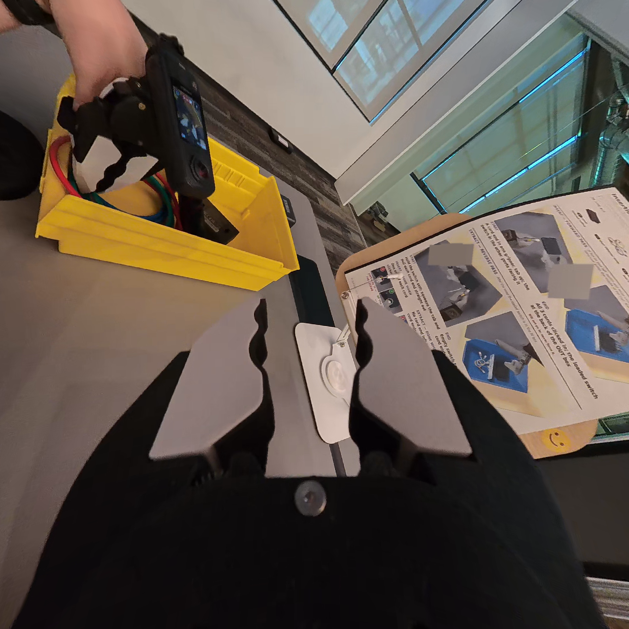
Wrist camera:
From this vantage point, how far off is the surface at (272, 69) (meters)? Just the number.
2.342
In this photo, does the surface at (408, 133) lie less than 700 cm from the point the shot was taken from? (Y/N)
Y
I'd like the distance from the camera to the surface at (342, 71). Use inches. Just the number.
99.7
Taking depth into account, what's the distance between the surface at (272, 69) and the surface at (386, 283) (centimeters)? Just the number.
290.5
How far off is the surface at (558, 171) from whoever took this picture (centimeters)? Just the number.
464.1
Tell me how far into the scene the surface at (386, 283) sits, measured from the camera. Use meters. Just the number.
0.418
